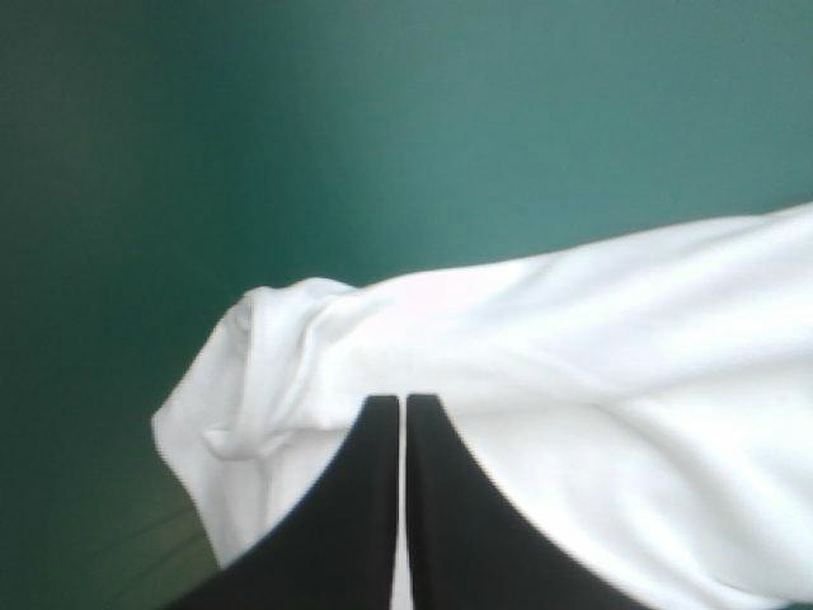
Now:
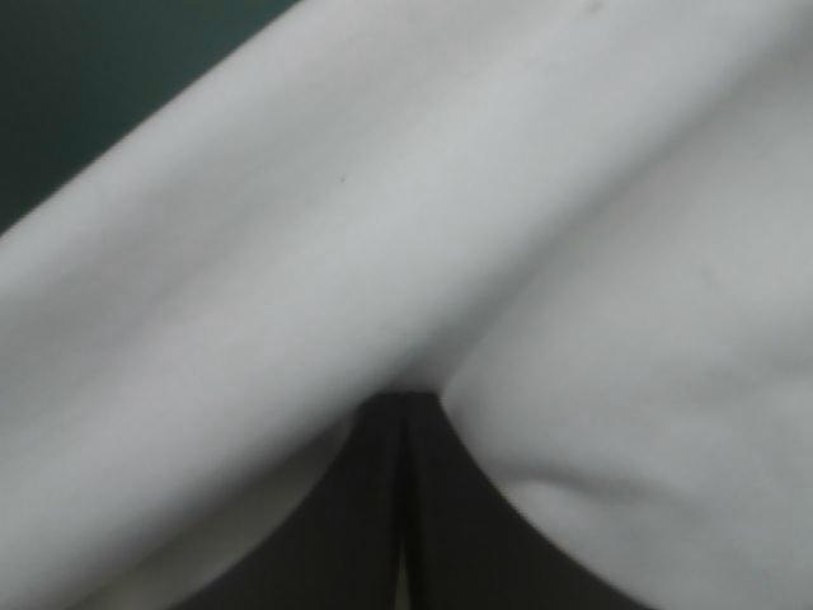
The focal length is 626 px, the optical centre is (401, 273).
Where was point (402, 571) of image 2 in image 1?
on the gripper
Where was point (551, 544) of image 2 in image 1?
on the gripper
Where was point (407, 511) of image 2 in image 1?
on the gripper
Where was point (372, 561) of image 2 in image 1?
on the gripper
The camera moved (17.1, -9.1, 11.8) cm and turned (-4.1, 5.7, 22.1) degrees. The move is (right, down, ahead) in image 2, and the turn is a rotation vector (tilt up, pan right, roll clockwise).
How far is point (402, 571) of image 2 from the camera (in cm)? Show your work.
In image 1: it moves with the camera, so can't triangulate
Estimated depth ≈ 10.6 cm
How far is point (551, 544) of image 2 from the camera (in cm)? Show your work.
In image 1: it moves with the camera, so can't triangulate
Estimated depth ≈ 7.1 cm
